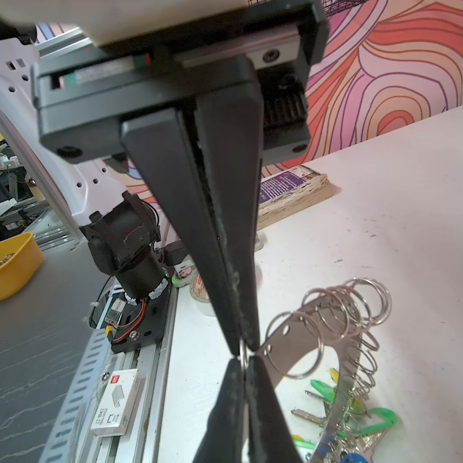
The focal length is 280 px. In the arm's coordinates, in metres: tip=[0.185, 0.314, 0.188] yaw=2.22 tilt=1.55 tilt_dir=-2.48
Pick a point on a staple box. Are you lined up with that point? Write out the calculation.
Staple box: pixel (118, 400)
Spot straight below the gripper: below the image
Gap right in the image ≈ -0.180 m
Gap up in the image ≈ 0.108 m
Image right, in the arm's axes = (cos(yaw), sin(yaw)) = (cos(2.22), sin(2.22)) = (-0.605, 0.797)
Image up, in the arm's axes = (-sin(yaw), cos(yaw)) = (-0.797, -0.605)
Move = gap right × image right + gap up × image up = -0.180 × (-0.605, 0.797) + 0.108 × (-0.797, -0.605) = (0.023, -0.209) m
Target = tip + move = (0.185, 0.314) + (0.023, -0.209) = (0.208, 0.105) m
Distance to move = √(0.023² + (-0.209)²) = 0.210 m
Lined up (within 0.02 m)? 0.210 ≥ 0.02, so no
